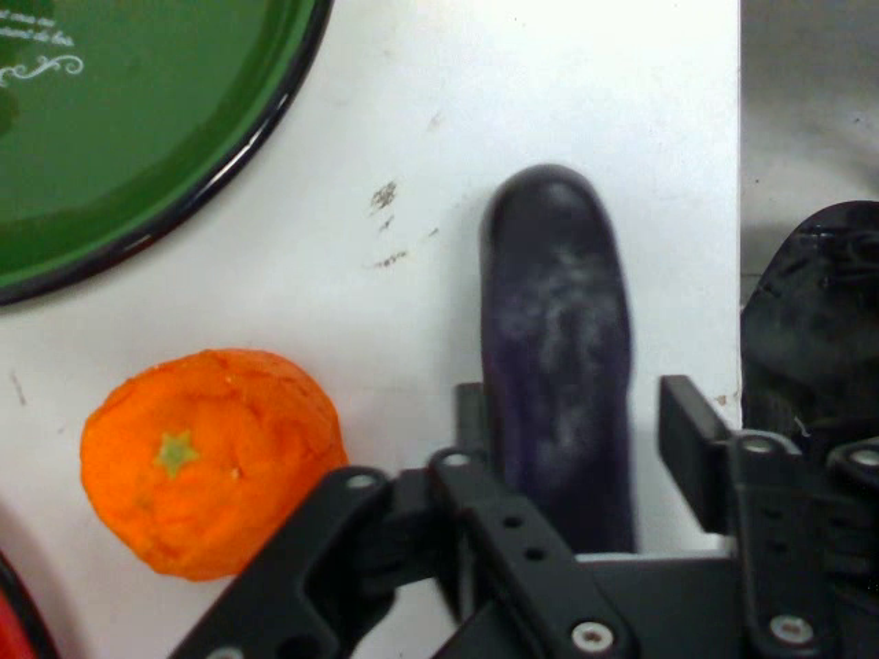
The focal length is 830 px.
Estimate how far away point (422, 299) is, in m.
0.24
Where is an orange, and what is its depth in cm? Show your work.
Position in the image: (206, 460)
Endpoints: (119, 539), (293, 362)
Span in the image = sqrt((293 - 119)**2 + (539 - 362)**2) = 248 px
True span ~ 6.1 cm
Distance = focal length * true span / span in the image = 830 * 6.1 / 248 = 20.4 cm
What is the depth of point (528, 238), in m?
0.21
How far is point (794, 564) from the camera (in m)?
0.10
